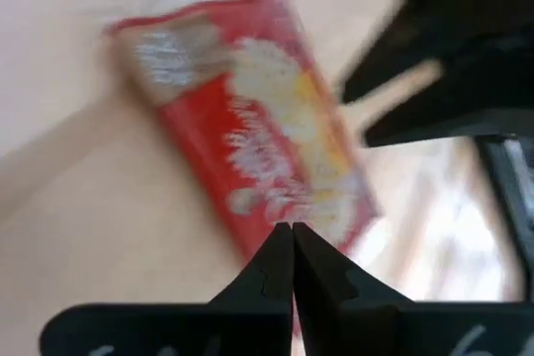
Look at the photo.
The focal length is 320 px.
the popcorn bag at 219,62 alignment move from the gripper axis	left: 3.1 centimeters; up: 5.4 centimeters
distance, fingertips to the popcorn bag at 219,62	8.7 centimeters
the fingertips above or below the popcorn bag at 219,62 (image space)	below
